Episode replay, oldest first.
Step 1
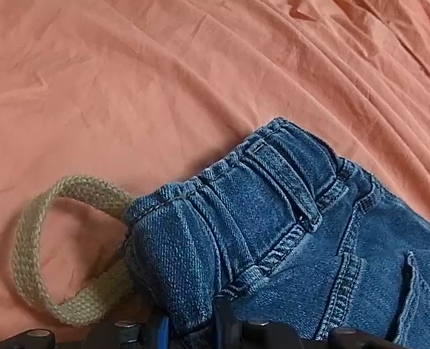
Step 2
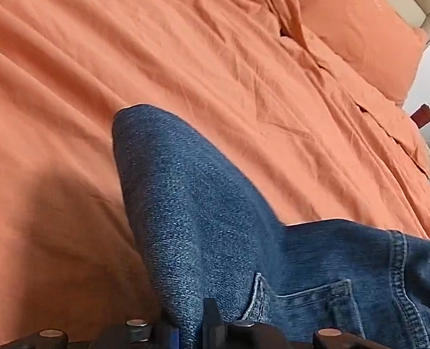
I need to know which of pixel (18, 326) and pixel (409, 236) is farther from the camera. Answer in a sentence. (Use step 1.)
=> Of pixel (18, 326) and pixel (409, 236), the one sitting further away is pixel (409, 236).
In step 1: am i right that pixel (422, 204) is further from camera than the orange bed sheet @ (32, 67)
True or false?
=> true
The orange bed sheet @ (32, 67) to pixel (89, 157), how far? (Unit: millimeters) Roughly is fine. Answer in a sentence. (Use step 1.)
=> Going straight from the orange bed sheet @ (32, 67) to pixel (89, 157) covers 74 mm.
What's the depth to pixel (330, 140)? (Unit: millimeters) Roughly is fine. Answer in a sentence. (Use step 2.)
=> Measured from the camera, pixel (330, 140) is 635 mm away.
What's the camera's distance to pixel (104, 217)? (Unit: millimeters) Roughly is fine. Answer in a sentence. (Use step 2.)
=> The distance from the camera to pixel (104, 217) is 260 mm.
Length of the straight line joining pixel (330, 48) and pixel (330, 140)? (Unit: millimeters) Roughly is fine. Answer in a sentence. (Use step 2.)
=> The segment joining pixel (330, 48) and pixel (330, 140) has a length of 401 mm.
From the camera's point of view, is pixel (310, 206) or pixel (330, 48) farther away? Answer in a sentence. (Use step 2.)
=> For pixel (330, 48) versus pixel (310, 206), the deeper object is pixel (330, 48).
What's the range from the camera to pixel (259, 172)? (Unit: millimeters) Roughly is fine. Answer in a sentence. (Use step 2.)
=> The distance from the camera to pixel (259, 172) is 426 mm.
